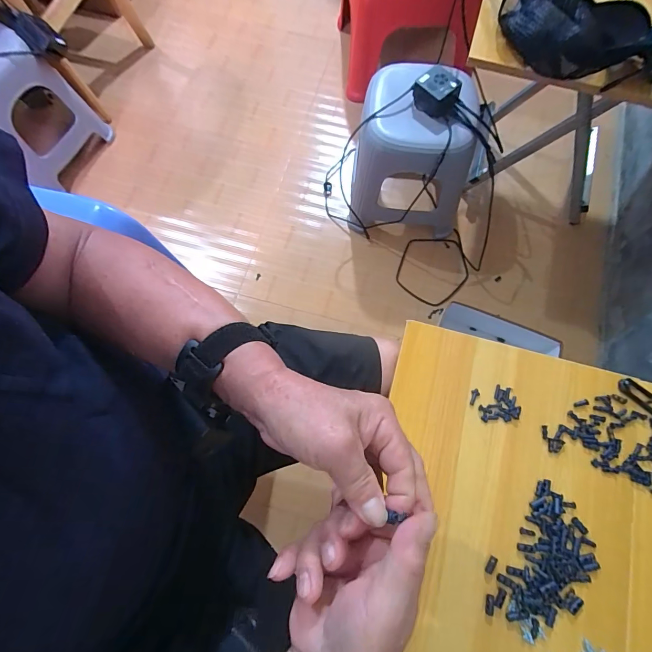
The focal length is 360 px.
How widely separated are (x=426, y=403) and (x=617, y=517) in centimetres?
23.8

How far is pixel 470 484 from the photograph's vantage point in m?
0.398

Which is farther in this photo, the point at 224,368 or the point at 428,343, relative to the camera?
the point at 428,343

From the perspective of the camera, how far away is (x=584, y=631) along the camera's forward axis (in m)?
0.342

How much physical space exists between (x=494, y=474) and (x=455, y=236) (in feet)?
2.709

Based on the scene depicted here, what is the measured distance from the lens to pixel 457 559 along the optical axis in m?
0.373

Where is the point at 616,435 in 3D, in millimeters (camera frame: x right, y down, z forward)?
(343, 131, 403)

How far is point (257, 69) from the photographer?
1.433 meters

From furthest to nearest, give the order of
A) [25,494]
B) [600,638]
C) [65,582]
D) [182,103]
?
[182,103], [600,638], [65,582], [25,494]

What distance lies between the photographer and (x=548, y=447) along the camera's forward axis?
1.329 ft

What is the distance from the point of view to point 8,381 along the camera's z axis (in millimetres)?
198

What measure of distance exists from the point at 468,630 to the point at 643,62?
32.99 inches

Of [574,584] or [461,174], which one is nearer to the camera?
[574,584]

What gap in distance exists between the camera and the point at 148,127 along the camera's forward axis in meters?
1.352

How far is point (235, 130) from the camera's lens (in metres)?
1.292

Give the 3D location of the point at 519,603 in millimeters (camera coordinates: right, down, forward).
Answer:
(203, 289, 351)

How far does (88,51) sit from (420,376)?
1858 mm

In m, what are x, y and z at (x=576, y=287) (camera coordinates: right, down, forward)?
(0.713, -0.104, 0.997)

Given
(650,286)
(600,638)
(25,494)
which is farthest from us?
(650,286)

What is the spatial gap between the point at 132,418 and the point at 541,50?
2.510 feet

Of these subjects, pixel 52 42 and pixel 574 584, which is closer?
pixel 574 584

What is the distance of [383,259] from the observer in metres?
1.070

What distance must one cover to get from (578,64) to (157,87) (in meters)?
1.382
